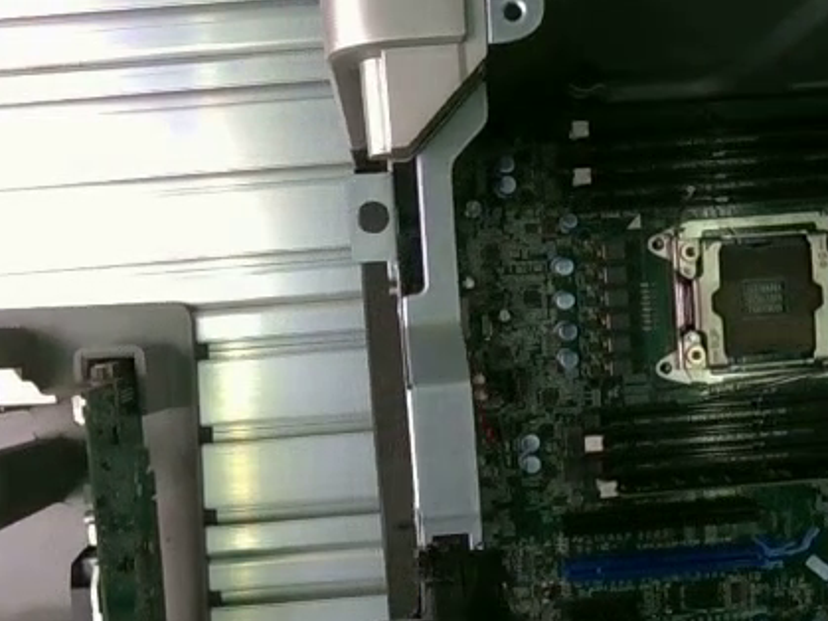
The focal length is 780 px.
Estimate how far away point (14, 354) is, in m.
0.349
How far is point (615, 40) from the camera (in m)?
0.257
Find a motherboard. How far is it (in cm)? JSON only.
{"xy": [759, 319], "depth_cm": 35.0}
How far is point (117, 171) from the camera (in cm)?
36.4
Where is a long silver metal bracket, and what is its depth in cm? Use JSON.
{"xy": [404, 2], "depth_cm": 20.0}
